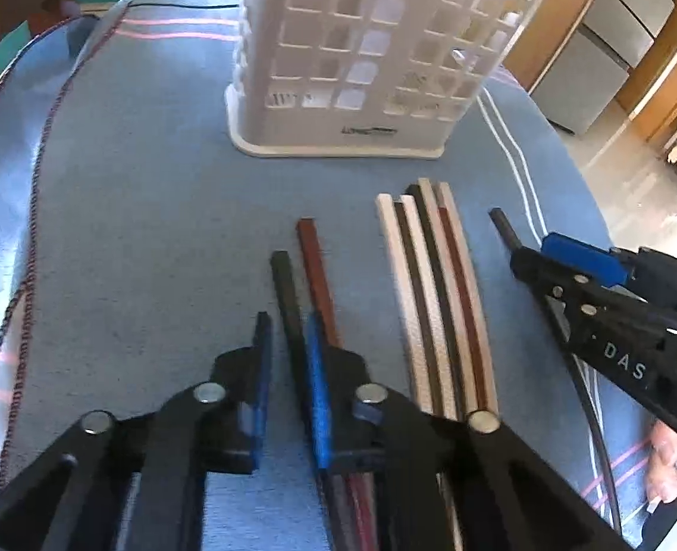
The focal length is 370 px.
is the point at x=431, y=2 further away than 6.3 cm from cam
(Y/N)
Y.

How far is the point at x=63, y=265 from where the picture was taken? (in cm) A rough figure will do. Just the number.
11

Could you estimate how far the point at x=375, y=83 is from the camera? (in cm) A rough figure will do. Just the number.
16

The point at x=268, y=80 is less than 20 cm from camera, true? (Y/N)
Y.

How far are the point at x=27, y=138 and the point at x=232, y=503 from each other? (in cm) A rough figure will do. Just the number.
19

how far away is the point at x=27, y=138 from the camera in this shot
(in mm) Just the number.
126

